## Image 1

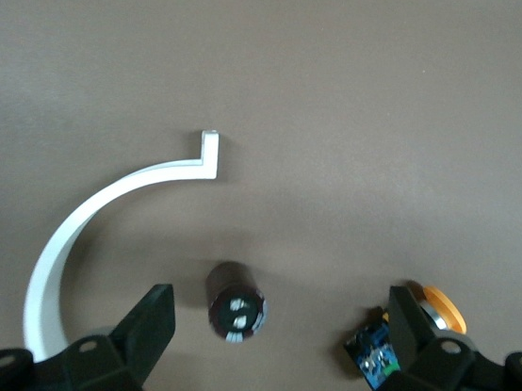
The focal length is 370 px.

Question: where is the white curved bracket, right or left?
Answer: left

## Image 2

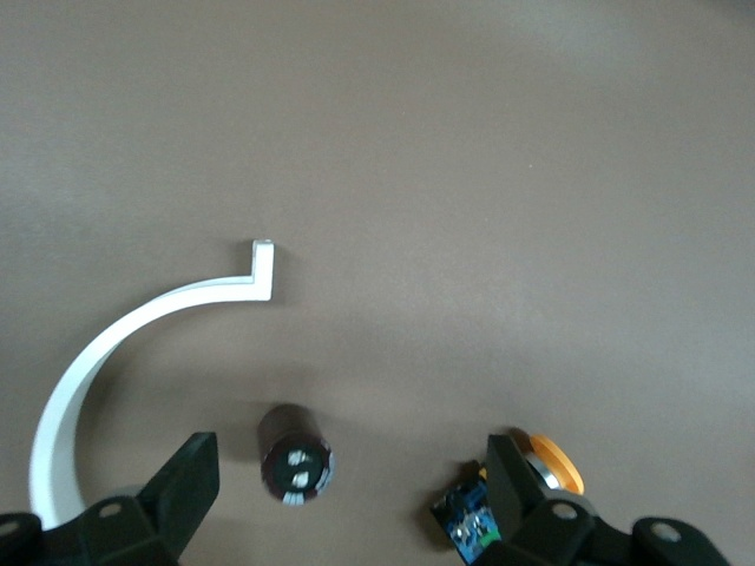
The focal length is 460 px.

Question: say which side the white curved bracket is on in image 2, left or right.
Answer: left

